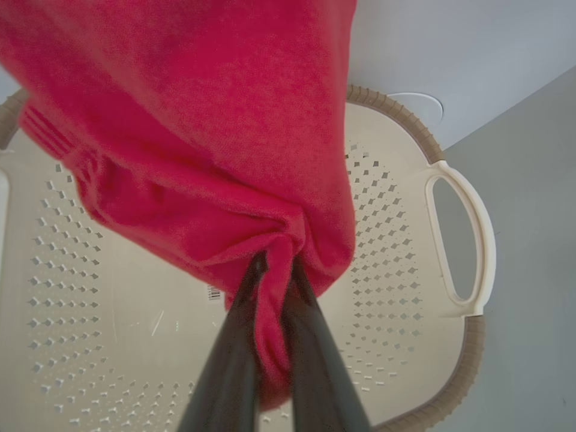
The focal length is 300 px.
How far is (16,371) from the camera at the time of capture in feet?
0.54

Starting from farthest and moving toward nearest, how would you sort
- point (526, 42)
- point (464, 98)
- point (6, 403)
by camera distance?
point (464, 98)
point (526, 42)
point (6, 403)

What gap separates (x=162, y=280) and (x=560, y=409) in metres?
0.55

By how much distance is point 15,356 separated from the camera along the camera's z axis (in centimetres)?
16.9

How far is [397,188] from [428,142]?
0.04 m

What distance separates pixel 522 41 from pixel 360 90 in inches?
4.73

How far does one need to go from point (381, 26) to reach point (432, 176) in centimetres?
10.2

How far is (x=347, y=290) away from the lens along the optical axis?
0.27m

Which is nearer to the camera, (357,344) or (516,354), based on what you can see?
(357,344)

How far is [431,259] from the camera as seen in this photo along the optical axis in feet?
0.67

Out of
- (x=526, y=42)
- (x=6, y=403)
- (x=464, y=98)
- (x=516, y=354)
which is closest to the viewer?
(x=6, y=403)

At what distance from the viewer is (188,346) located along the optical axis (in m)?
0.26

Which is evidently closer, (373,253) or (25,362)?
(25,362)

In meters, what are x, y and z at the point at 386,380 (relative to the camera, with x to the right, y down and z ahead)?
(0.064, 0.107, 0.192)

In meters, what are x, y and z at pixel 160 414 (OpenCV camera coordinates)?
(-0.088, 0.137, 0.200)

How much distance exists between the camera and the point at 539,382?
39.5 cm

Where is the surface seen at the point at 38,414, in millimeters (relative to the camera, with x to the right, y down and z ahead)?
(-143, 114, 159)

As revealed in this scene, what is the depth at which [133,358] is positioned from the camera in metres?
0.24

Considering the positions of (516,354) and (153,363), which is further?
(516,354)

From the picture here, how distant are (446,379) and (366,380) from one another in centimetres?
5.2

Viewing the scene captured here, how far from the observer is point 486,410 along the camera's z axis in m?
0.36

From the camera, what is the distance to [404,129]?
0.665 feet

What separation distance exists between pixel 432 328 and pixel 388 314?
3.7cm
